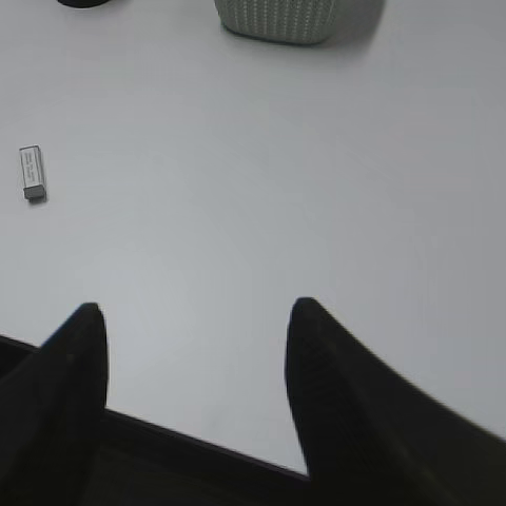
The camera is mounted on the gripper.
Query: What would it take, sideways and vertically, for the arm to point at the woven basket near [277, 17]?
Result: Approximately 3.3 inches to the right and 2.2 inches up.
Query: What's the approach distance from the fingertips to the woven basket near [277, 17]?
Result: Roughly 17.1 inches.
